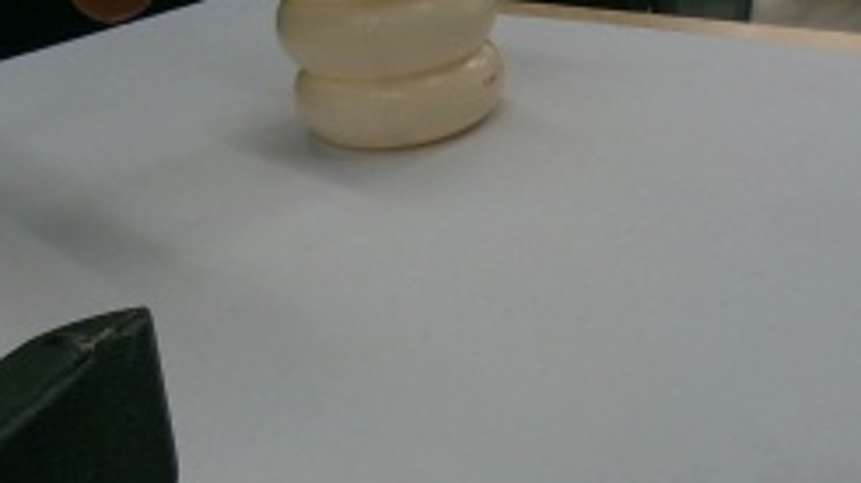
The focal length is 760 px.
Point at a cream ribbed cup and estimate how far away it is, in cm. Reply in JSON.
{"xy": [397, 36], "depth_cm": 32.2}
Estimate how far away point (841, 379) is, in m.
0.197
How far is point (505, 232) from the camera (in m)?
0.281
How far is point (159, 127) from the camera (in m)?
0.420
